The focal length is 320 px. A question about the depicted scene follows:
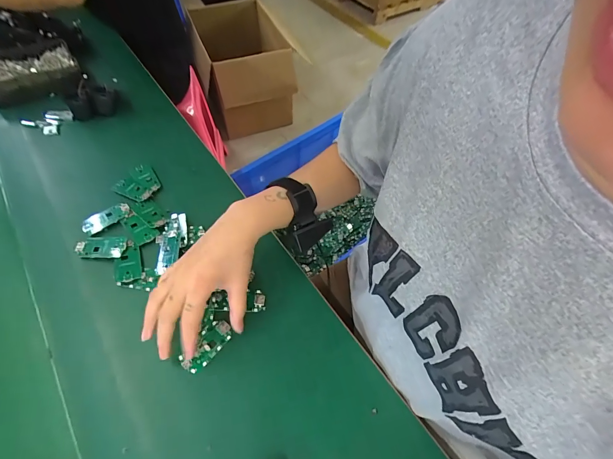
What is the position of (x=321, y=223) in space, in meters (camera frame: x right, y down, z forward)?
(0.020, -0.008, 0.424)

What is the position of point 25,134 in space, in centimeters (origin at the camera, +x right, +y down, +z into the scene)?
(-49.0, -16.5, 55.4)

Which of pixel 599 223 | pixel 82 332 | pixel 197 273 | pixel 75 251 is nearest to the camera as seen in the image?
pixel 599 223

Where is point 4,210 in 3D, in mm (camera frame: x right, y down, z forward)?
(-451, -29, 474)

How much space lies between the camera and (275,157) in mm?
918

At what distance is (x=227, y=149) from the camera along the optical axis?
1527mm

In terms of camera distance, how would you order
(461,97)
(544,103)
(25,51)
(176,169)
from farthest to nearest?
(25,51), (176,169), (461,97), (544,103)

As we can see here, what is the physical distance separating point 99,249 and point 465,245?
17.29 inches

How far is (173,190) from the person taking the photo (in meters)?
0.499

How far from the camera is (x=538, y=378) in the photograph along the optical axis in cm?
18.4

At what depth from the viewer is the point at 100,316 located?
0.384 metres

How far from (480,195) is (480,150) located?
0.029 m

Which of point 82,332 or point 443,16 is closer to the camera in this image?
point 443,16

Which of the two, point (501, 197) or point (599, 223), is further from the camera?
point (501, 197)

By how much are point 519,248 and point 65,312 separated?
478 mm

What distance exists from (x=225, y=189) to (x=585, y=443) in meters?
0.486

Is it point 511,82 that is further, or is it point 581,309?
point 511,82

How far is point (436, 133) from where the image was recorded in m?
0.232

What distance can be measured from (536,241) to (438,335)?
11.3 cm

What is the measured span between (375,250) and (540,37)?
18.5cm

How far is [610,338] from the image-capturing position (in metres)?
0.152

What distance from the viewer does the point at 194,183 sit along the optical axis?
522mm

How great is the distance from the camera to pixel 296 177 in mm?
429
